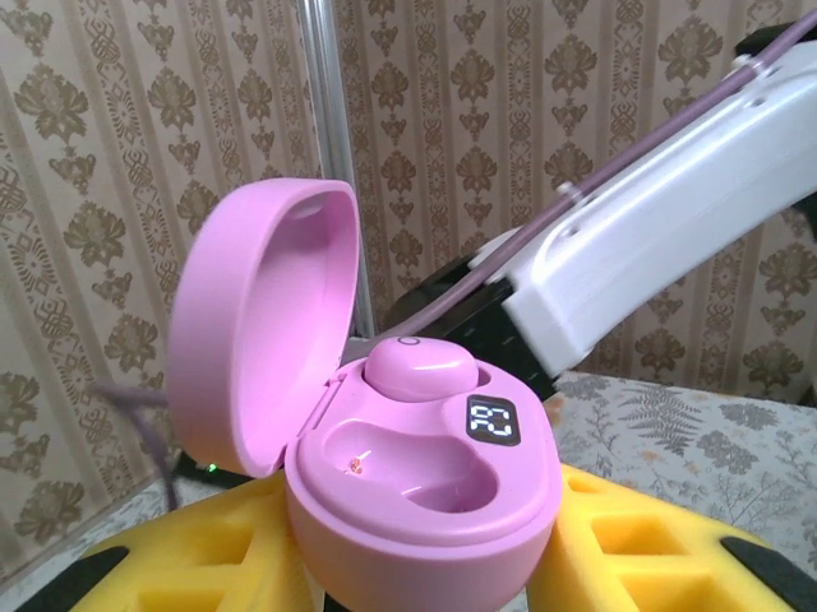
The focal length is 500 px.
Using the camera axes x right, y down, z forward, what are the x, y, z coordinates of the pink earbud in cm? [-0.1, 1.1, 8.5]
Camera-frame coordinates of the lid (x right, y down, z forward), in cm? [-2.4, -0.2, 8.0]
